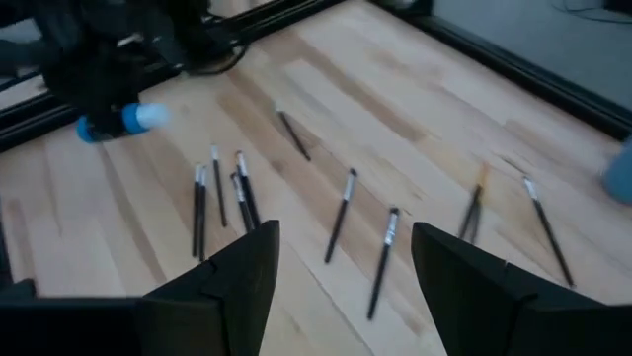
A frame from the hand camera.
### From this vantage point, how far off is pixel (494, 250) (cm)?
36.1

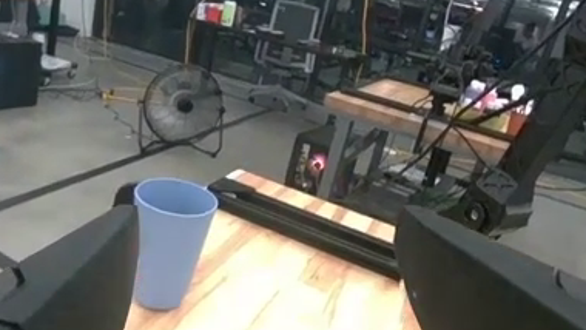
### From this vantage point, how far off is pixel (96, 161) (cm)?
291.5

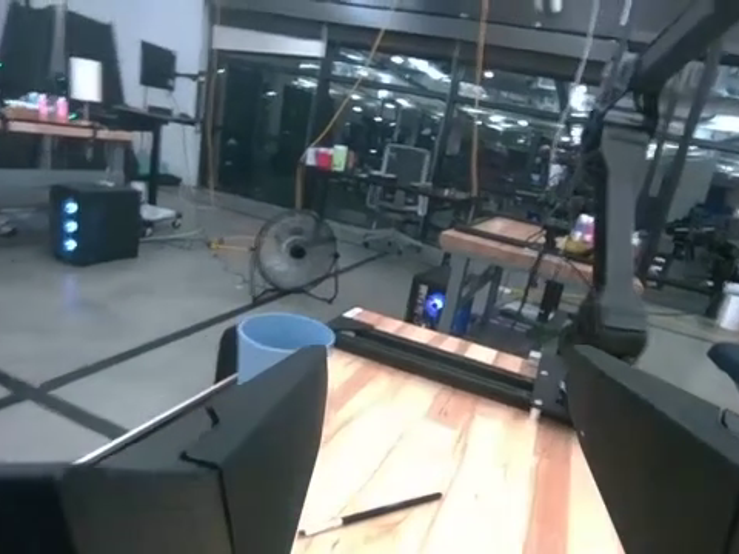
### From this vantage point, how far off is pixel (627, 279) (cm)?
59.3

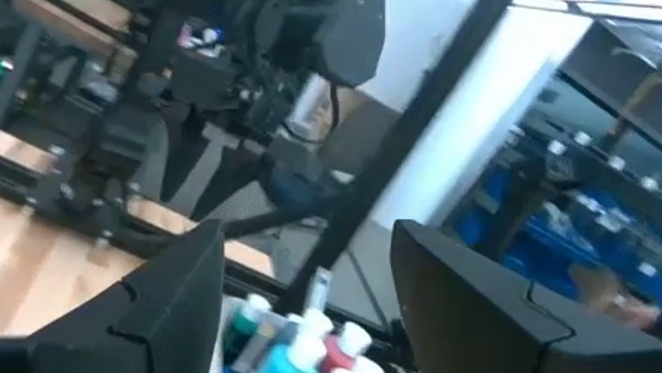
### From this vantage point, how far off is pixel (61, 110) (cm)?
243.9

